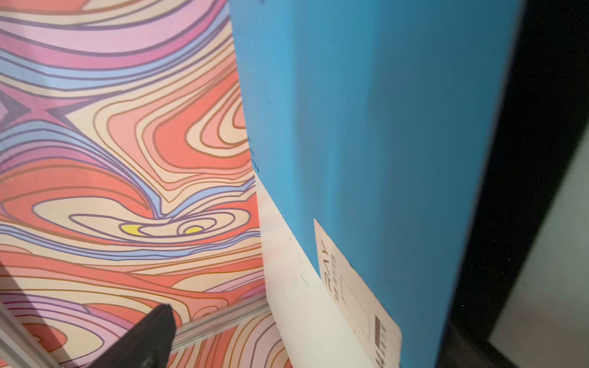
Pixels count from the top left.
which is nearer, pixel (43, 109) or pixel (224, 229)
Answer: Pixel (43, 109) sits closer.
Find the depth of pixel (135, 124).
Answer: Depth: 39.3 centimetres.
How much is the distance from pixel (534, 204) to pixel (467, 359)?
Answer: It comes to 4.9 centimetres.
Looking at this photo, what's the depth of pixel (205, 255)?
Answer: 56.7 centimetres, roughly.
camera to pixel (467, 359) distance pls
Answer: 7.5 centimetres.
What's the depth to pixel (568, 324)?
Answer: Somewhere near 8.0 centimetres.
